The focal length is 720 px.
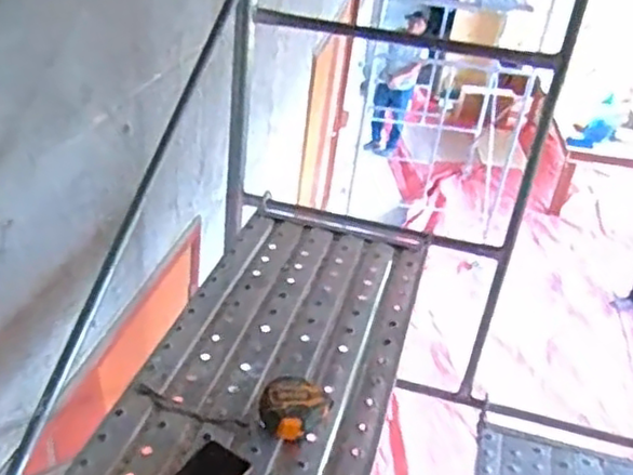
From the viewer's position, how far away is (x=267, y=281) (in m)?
1.324

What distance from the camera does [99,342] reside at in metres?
1.557

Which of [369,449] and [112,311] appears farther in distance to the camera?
[112,311]

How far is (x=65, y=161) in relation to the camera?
4.267 feet

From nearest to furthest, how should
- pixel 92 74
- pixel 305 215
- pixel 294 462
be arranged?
pixel 294 462, pixel 92 74, pixel 305 215

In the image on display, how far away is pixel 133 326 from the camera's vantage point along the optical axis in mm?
1857

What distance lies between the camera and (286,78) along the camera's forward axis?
8.885 ft

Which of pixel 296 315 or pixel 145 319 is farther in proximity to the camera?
pixel 145 319

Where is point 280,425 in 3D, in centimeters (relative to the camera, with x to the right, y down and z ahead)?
(-5.1, 25.7, 99.0)

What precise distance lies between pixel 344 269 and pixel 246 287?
0.195m

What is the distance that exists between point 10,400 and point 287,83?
1.763 m

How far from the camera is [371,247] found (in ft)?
4.722

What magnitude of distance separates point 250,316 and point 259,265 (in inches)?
5.83

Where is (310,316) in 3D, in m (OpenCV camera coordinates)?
(-0.011, 0.135, 1.238)

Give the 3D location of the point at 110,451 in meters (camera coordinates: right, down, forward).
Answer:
(-0.277, 0.287, 0.958)

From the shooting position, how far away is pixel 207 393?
108.3 cm

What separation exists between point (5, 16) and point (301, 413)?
70.2 centimetres

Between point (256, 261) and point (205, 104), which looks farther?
point (205, 104)

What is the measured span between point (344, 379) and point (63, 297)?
597 millimetres

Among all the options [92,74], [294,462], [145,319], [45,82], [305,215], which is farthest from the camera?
[145,319]

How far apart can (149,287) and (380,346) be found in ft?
2.809

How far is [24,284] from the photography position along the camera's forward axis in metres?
1.251

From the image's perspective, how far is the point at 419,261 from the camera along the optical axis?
142.1cm
